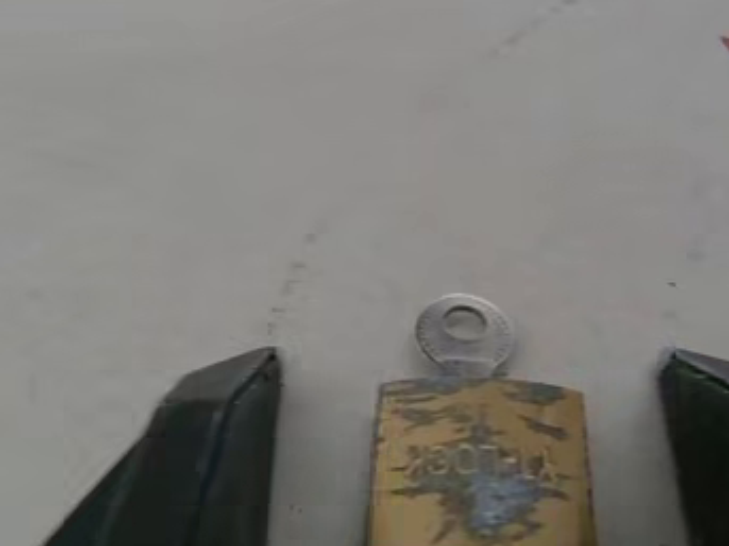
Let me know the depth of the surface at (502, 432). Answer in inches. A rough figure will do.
4 in
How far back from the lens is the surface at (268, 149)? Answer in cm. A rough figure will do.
13 cm
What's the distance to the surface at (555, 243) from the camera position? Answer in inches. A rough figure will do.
5 in
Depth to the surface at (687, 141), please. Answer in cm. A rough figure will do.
13 cm
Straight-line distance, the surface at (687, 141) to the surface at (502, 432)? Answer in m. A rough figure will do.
0.07 m
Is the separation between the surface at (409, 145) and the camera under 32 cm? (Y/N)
Y
